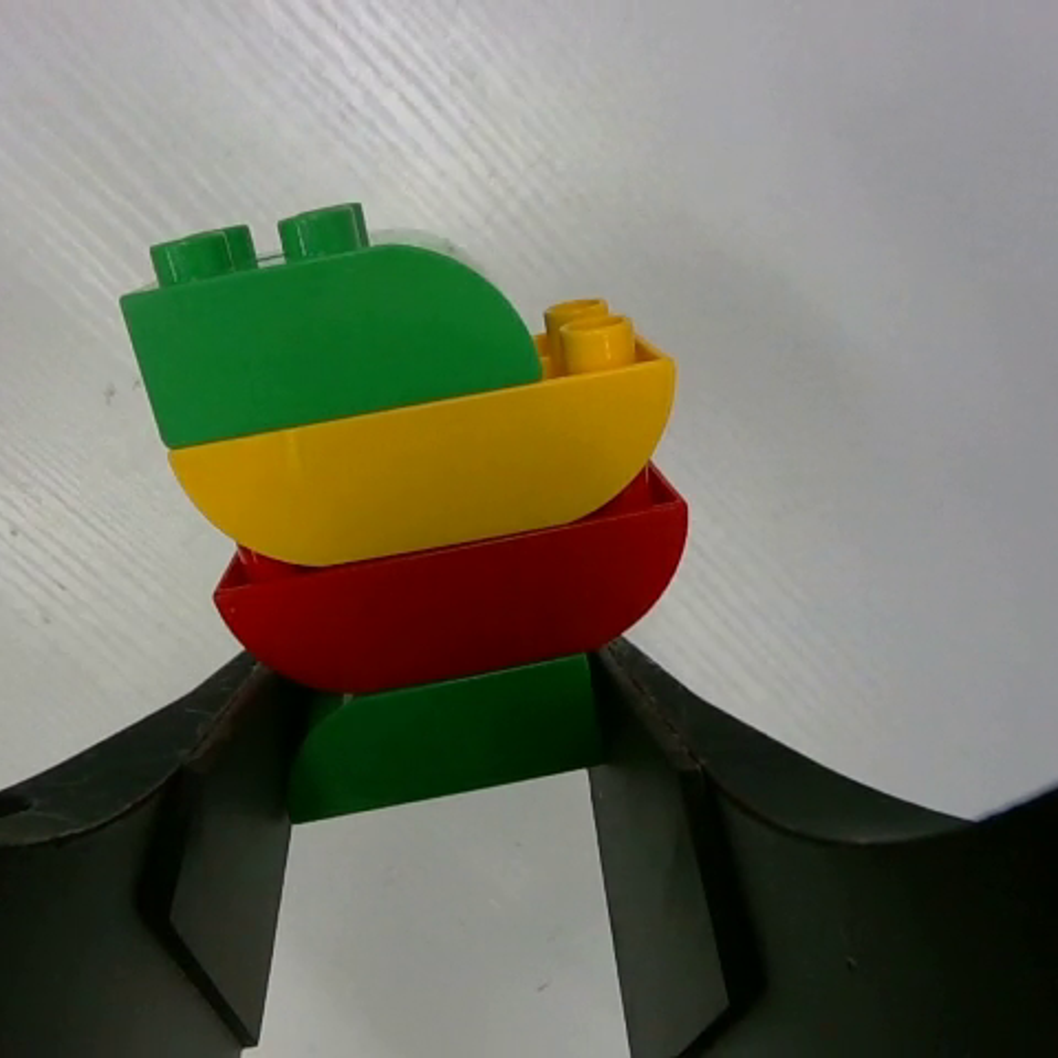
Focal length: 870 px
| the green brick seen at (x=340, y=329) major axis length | 4.1 cm. |
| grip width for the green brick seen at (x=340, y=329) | 2.3 cm. |
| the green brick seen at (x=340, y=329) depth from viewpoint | 9.8 cm. |
